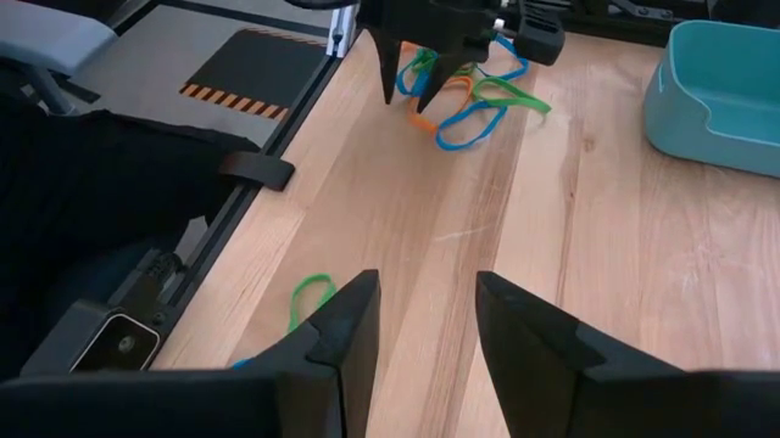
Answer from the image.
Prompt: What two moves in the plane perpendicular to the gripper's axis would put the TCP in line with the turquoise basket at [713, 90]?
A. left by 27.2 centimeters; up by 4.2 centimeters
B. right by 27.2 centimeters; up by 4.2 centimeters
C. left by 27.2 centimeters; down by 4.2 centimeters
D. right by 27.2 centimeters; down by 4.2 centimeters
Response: B

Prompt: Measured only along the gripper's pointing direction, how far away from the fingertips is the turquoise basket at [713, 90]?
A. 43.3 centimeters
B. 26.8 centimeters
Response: B

